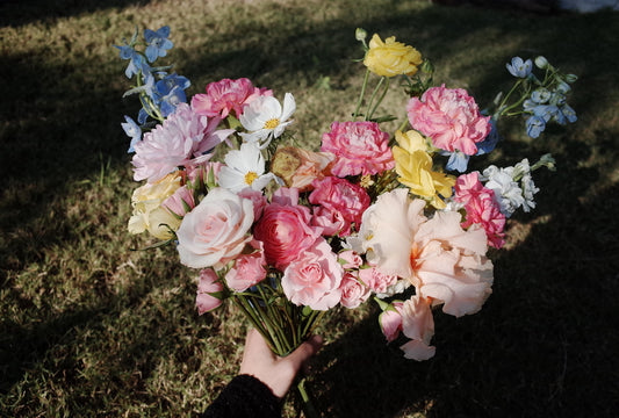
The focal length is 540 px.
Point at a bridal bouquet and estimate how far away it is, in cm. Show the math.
Position in the image: (332, 191)
Edge pixels: (137, 187), (531, 197)
Size in pixels = √((531 - 137)² + (197 - 187)²) = 394 px
True size ≈ 36.0 cm
Depth = focal length · true size / size in pixels = 540 · 36.0 / 394 = 49.3 cm
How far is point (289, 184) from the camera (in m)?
0.486
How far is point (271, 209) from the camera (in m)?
0.464
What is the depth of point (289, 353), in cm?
65.1
